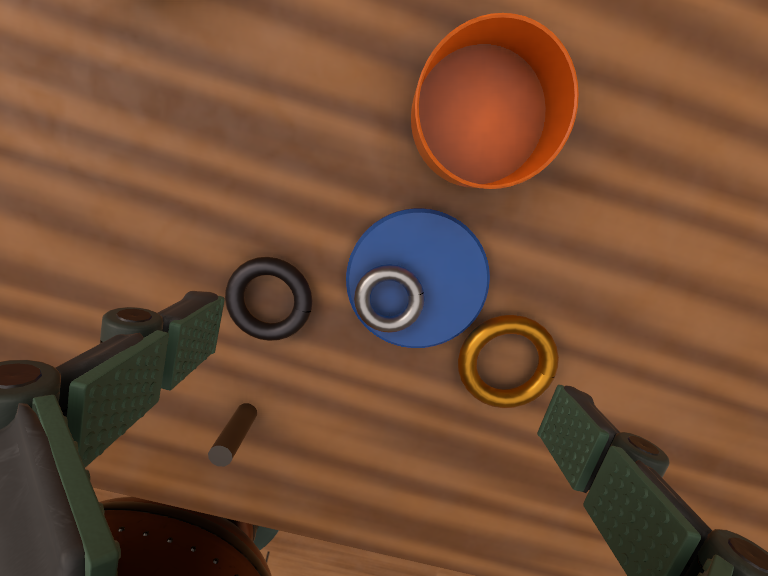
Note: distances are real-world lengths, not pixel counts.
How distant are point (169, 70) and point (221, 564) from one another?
1.786ft

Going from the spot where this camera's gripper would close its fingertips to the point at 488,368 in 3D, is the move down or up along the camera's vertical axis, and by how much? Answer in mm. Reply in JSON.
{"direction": "down", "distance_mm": 42}

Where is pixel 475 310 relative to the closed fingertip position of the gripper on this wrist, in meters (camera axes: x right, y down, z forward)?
(0.078, -0.013, 0.188)

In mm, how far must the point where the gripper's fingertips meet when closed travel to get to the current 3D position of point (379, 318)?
179

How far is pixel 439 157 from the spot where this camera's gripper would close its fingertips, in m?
0.22

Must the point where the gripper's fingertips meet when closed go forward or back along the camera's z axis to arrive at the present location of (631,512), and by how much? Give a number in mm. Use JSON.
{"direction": "back", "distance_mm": 53}

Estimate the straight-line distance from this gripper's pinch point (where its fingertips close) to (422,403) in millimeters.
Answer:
238

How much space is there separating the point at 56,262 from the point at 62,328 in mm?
62

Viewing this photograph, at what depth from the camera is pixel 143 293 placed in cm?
36.5

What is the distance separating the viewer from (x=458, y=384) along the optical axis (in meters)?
0.38

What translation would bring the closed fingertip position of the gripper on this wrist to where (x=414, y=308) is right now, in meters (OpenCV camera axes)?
(0.024, -0.015, 0.174)

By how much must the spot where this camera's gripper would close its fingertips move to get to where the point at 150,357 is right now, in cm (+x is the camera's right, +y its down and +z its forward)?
(-6.6, -1.3, -5.4)

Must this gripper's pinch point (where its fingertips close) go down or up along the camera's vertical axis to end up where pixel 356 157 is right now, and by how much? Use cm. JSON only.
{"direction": "up", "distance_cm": 13.9}

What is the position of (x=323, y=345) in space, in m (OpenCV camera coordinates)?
(-0.056, 0.053, 0.375)

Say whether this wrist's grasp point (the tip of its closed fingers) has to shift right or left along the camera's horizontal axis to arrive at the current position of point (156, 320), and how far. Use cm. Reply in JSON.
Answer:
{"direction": "left", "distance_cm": 7.1}

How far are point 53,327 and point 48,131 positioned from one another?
171 millimetres

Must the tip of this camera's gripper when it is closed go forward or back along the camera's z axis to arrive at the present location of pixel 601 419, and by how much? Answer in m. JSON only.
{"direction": "back", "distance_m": 0.024}

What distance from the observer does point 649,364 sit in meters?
0.38

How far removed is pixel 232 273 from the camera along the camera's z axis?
350 mm

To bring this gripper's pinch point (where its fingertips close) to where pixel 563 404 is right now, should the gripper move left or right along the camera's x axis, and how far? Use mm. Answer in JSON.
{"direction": "right", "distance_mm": 69}
